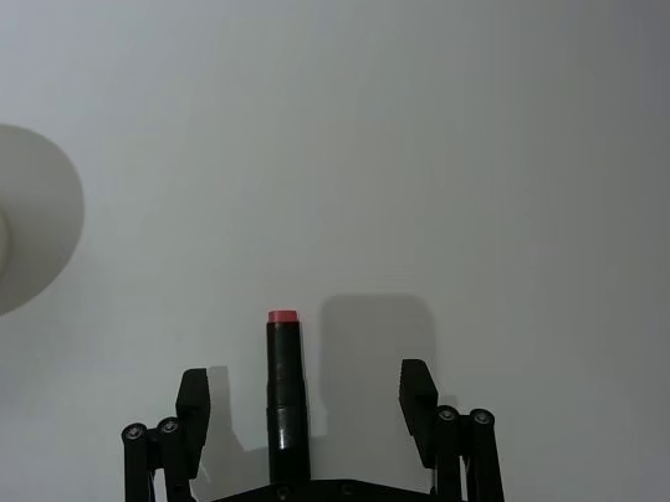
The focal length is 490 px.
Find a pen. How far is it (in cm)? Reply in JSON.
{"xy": [286, 387], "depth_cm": 19.3}
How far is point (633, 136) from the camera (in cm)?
27.0
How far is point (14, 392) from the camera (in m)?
0.20
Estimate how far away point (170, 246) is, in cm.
22.2
